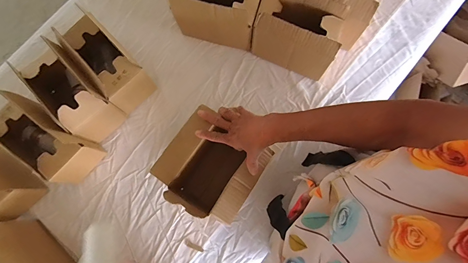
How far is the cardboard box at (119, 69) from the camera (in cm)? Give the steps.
Edges: (74, 3), (155, 91)
Real size ≈ 25.7 cm
Size in pixels = √((155 − 74)² + (91 − 3)²) = 120 px
Focal length ≈ 290 px
Depth = focal length × real size ÷ size in pixels = 290 × 25.7 ÷ 120 = 62.1 cm
